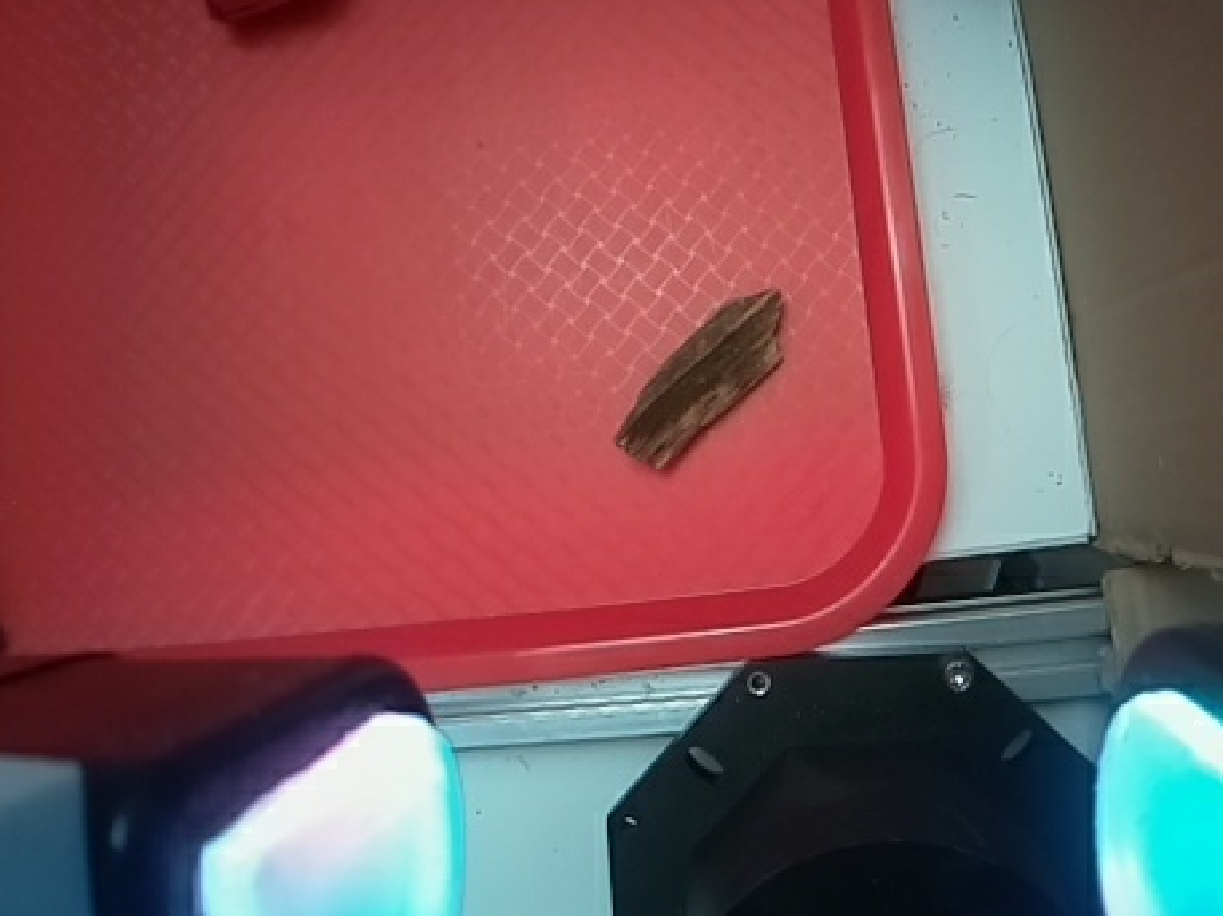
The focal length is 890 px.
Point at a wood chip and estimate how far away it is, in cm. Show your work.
Pixel: (699, 376)
Edges: (625, 451), (785, 305)
Size in pixels = √((785 - 625)² + (451 - 305)²) = 217 px
Actual size ≈ 7.2 cm
Distance = focal length · actual size / size in pixels = 890 · 7.2 / 217 = 29.5 cm
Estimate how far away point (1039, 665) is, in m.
0.282
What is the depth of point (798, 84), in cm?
30.3
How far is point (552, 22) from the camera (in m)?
0.305
